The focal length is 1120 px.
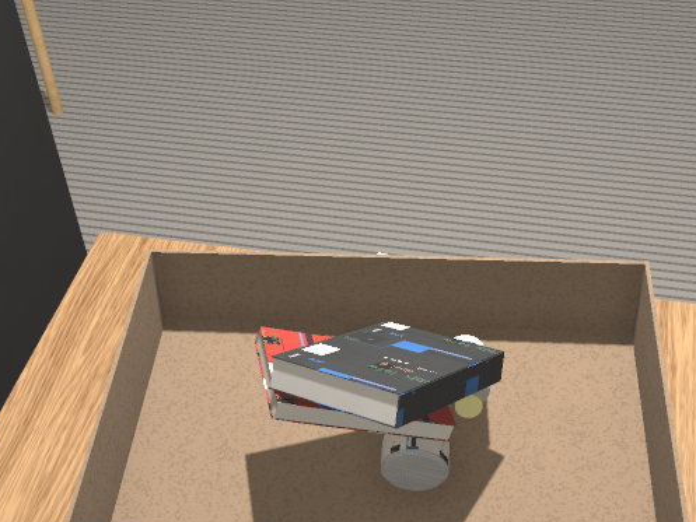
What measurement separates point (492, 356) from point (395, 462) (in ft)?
0.507

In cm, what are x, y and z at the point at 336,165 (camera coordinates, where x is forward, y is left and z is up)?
(267.7, 2.7, 22.8)

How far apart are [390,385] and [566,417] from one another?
1.113ft

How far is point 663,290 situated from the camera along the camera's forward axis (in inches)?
91.71

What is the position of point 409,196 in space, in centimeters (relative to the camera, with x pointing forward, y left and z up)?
(258.3, -14.2, 14.9)

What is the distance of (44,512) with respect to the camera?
1.235 m

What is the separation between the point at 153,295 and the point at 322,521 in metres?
0.362

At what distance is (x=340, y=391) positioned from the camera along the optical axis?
105.7 cm

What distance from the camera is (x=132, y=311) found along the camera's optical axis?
1.289 metres

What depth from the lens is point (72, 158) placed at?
9.001ft

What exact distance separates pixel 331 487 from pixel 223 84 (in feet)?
6.152

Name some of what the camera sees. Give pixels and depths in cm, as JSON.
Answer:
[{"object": "book", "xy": [387, 372], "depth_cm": 108.0}]

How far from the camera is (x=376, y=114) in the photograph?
2820mm

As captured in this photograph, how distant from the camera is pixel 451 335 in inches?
55.00

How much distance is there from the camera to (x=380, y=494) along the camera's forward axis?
123.0cm
